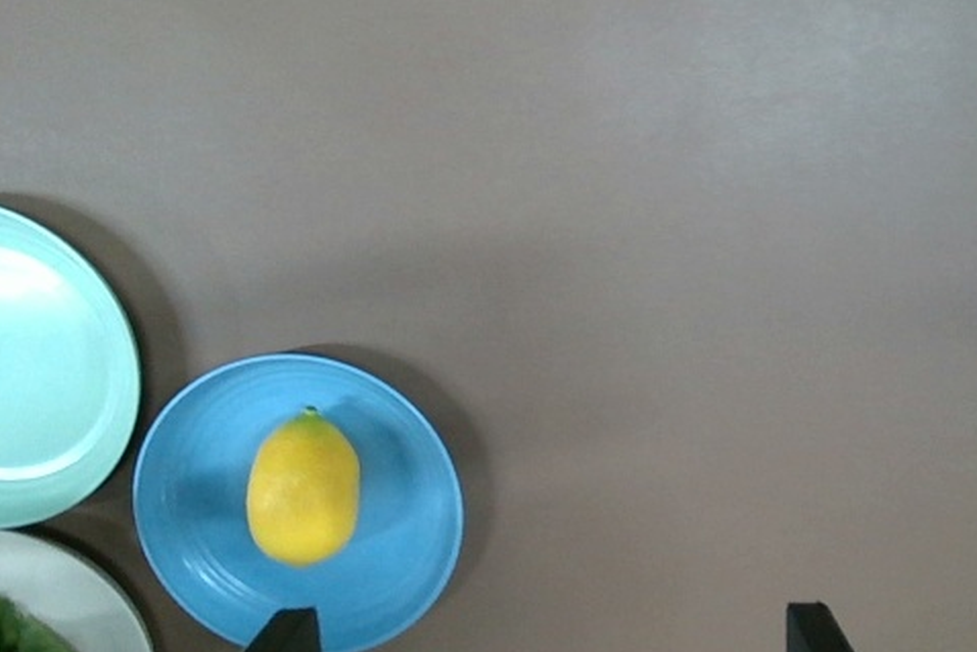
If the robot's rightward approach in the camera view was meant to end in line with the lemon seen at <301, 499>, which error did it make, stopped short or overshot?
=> Overshot.
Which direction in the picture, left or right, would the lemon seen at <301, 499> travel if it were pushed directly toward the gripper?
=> Right.
